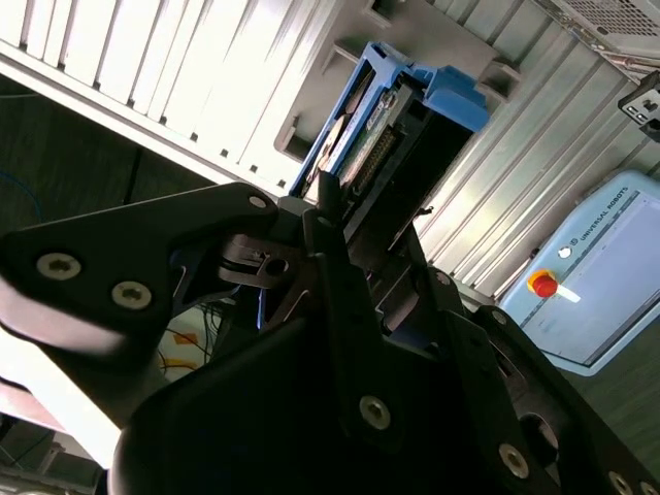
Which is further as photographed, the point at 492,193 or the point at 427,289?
the point at 492,193

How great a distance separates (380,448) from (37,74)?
57.1 centimetres

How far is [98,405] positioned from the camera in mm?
64

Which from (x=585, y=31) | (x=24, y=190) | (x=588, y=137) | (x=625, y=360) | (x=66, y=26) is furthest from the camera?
(x=625, y=360)

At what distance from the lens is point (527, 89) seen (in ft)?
1.517

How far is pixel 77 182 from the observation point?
1.393m

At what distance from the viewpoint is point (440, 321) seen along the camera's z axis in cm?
10.2

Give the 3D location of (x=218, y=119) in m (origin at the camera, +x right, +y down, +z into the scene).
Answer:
(-0.131, -0.150, 0.483)

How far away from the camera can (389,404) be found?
70 mm

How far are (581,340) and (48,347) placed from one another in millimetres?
700

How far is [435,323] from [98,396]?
77 millimetres

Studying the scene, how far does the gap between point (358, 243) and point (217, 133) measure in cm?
40.2

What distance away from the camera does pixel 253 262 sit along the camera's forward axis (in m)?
0.109

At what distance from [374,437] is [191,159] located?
0.495 metres

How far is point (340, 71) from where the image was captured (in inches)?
17.59

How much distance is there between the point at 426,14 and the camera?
419mm

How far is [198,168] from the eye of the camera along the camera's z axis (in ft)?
1.676

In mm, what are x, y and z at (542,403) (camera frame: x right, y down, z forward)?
(53, 39, 100)

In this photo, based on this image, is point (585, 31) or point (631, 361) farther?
point (631, 361)

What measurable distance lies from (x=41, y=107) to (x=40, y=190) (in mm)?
298

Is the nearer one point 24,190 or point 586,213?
point 586,213

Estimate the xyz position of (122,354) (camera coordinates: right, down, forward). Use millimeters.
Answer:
(-34, 18, 67)

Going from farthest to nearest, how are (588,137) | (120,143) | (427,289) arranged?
(120,143) > (588,137) > (427,289)
